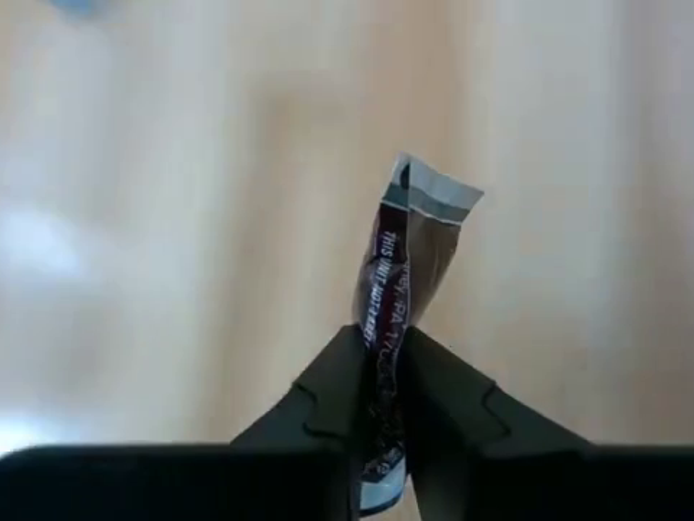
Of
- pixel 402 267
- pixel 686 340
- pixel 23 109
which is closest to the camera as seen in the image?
pixel 402 267

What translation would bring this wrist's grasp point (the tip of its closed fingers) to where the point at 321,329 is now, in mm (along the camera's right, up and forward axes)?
(-16, -2, 42)

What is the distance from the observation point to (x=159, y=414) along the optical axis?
0.164 meters

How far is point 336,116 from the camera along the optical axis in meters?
0.162

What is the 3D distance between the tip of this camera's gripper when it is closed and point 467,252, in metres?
0.048

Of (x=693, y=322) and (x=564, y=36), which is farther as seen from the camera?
(x=564, y=36)

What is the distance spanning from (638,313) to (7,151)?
10.05 inches

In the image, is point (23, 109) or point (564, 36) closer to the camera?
point (564, 36)

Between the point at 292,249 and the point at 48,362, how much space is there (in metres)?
0.113

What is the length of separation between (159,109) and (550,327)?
0.535 feet

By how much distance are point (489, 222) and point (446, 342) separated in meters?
0.038

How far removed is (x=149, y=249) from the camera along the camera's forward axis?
176 millimetres

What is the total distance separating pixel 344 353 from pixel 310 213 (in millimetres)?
79

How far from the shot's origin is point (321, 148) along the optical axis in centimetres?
16.1

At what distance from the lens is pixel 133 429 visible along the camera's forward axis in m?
0.166

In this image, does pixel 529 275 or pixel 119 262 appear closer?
pixel 529 275

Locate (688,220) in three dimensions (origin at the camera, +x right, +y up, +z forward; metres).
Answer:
(0.091, 0.011, 0.125)

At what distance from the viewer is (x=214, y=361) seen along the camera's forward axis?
16.1 cm

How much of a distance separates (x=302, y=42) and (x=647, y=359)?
0.149 meters

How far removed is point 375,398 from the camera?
8.7 cm

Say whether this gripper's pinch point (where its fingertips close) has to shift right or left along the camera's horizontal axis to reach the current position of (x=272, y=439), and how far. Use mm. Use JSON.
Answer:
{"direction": "left", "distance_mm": 17}

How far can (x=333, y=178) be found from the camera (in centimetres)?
15.8

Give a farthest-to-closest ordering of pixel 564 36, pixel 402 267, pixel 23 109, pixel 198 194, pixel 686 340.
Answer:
pixel 23 109, pixel 198 194, pixel 564 36, pixel 686 340, pixel 402 267

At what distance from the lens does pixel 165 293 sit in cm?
17.1

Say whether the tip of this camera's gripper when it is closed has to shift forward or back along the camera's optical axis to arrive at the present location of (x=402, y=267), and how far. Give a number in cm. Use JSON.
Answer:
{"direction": "back", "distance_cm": 2.1}

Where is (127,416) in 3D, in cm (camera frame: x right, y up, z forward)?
(-8.0, -5.7, 16.8)

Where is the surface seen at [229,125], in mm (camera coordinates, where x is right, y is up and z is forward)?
(-44, 50, 174)
